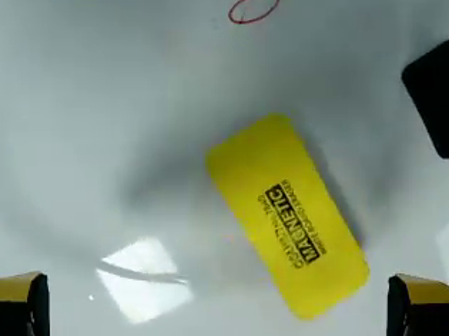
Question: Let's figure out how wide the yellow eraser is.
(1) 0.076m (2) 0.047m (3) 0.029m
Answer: 2

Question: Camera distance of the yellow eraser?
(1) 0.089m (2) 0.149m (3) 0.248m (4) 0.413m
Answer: 2

